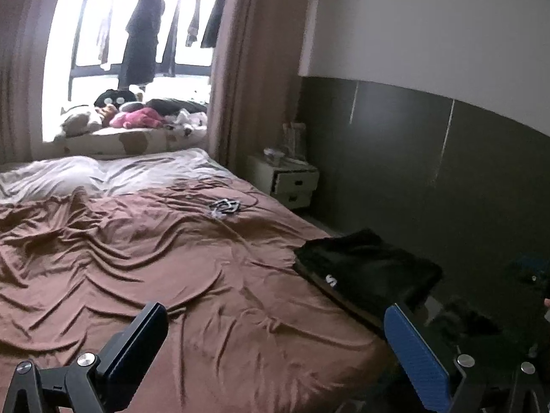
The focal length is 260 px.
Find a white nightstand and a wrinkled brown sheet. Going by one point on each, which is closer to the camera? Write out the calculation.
White nightstand: at (289, 183), depth: about 177.3 cm
Wrinkled brown sheet: at (209, 408), depth: about 33.4 cm
Comparison: 33.4 < 177.3
Closer: wrinkled brown sheet
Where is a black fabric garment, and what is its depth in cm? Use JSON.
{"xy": [136, 70], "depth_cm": 149.6}
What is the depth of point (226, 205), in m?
0.96
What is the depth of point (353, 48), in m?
1.40
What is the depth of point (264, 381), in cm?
40.1
